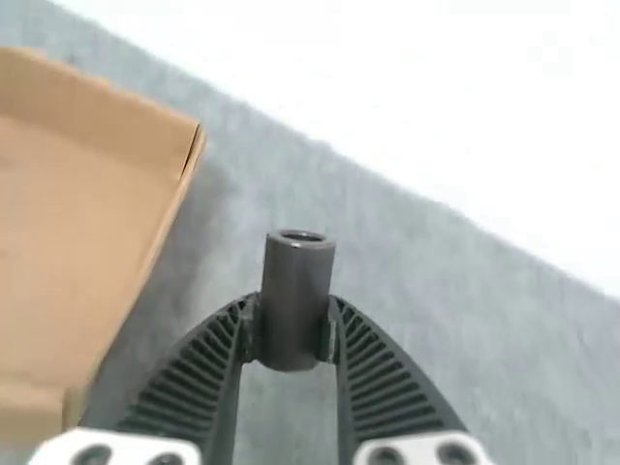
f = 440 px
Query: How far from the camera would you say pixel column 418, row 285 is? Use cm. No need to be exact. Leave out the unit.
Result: 30
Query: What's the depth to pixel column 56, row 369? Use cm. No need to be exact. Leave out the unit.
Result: 17
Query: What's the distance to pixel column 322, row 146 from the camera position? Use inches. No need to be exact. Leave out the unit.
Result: 14
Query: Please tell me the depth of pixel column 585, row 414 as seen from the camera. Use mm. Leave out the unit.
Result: 285
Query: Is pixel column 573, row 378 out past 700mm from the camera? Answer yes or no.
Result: No.
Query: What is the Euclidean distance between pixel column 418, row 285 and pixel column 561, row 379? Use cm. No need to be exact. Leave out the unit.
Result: 12
